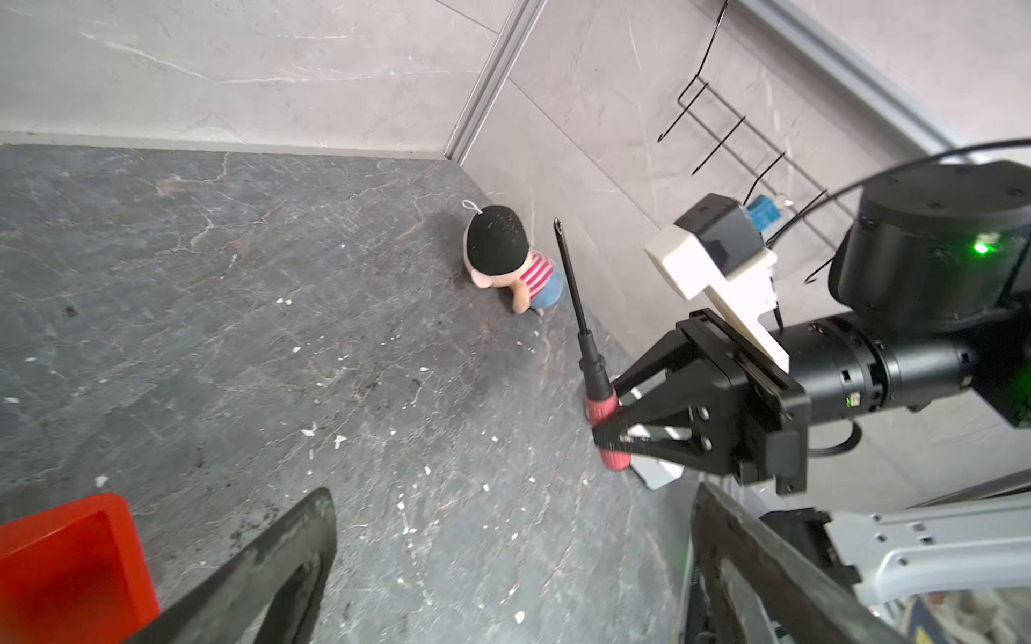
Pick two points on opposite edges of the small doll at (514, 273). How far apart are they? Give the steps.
Physical span ≈ 16.8 cm
Endpoints: (472, 219), (542, 309)
Span in the image = √((542 - 472)² + (309 - 219)²) = 114 px
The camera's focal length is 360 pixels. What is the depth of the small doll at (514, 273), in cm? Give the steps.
Distance = focal length · physical span / span in the image = 360 · 16.8 / 114 = 53.1 cm
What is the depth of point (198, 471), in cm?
24.4
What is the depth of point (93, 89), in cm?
33.7
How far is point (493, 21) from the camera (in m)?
0.653
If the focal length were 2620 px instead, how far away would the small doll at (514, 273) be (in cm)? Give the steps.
Distance = focal length · physical span / span in the image = 2620 · 16.8 / 114 = 386.1 cm
